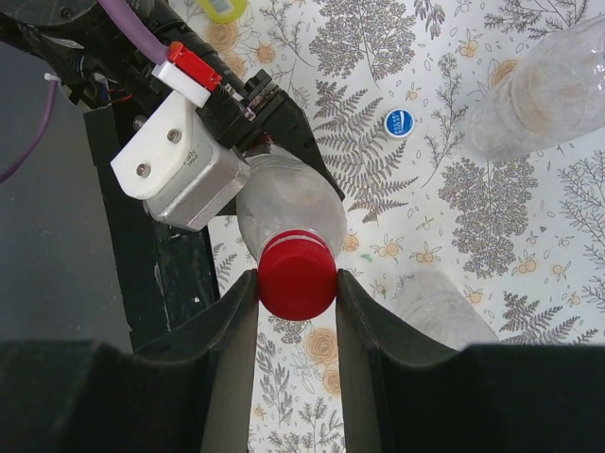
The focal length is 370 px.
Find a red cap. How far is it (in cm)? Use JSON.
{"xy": [297, 266], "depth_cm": 13.8}
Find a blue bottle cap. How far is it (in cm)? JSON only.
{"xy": [400, 122], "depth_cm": 35.9}
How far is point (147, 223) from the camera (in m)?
0.43
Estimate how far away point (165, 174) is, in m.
0.15
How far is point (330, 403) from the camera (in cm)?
40.5
